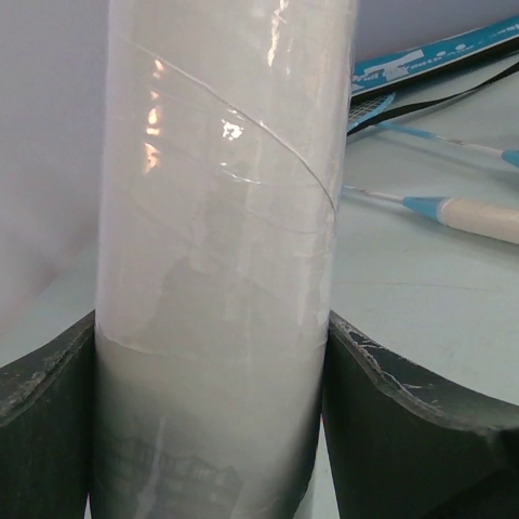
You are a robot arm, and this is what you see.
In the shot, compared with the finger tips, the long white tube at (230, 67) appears higher.
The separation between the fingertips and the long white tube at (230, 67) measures 0.08 m.
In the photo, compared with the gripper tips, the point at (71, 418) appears lower.
